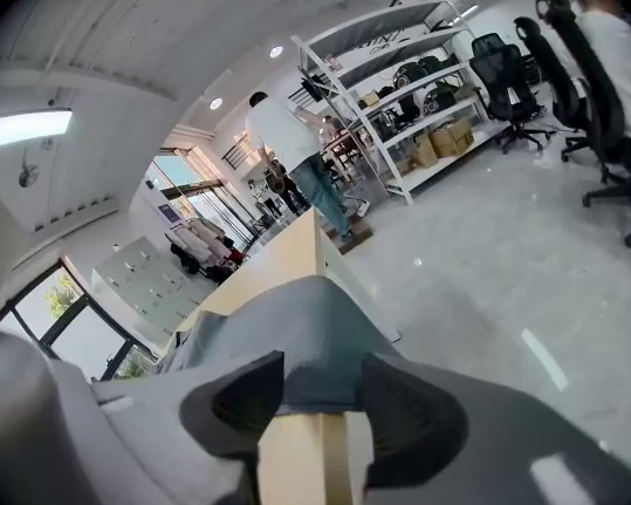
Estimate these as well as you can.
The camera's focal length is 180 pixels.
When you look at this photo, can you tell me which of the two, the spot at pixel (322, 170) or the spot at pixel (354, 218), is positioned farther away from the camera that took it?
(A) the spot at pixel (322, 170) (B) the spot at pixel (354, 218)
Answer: B
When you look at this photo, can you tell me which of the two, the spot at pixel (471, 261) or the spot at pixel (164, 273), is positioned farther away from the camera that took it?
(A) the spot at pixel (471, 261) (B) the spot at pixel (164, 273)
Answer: B
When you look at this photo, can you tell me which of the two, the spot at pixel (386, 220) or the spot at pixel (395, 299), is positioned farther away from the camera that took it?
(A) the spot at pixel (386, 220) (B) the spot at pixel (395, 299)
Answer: A
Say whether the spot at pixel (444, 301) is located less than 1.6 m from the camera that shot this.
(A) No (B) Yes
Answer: B
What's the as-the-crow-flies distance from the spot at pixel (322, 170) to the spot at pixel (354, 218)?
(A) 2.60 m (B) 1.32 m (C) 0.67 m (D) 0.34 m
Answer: C
